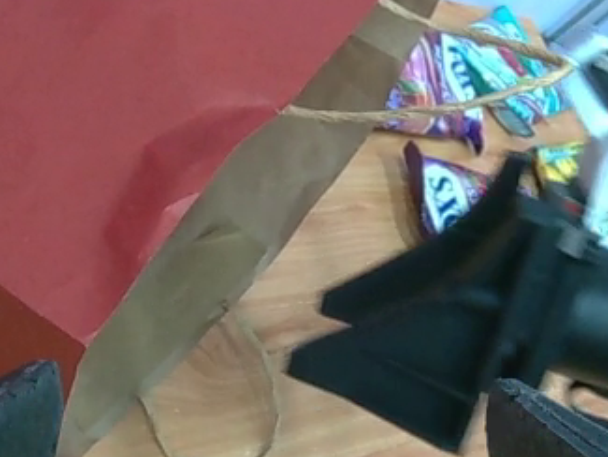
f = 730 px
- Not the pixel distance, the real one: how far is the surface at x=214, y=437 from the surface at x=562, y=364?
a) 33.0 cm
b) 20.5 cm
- b) 20.5 cm
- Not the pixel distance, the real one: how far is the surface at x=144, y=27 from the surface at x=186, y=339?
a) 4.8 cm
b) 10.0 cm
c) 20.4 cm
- c) 20.4 cm
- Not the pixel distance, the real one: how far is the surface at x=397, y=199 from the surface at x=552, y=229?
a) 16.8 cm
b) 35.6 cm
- b) 35.6 cm
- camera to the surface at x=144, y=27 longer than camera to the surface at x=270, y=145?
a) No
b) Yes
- a) No
